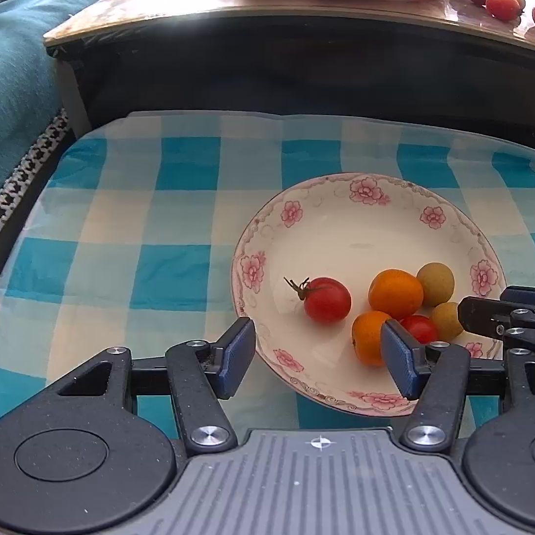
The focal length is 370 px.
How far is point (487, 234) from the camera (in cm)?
29.8
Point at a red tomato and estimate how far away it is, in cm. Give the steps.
Location: (325, 296)
Endpoints: (317, 278), (319, 322)
Apparent span = sqrt((319 - 317)**2 + (322 - 278)**2) = 44 px
Actual span ~ 2.7 cm
Distance from the camera = focal length * actual span / apparent span = 370 * 2.7 / 44 = 22.7 cm
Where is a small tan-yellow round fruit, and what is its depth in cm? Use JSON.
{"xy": [437, 279], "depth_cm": 23.2}
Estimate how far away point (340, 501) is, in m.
0.04
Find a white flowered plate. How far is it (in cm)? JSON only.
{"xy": [347, 228], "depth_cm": 27.7}
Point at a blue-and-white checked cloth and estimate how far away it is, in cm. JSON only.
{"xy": [123, 252], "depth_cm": 24.9}
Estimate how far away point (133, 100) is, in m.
0.28
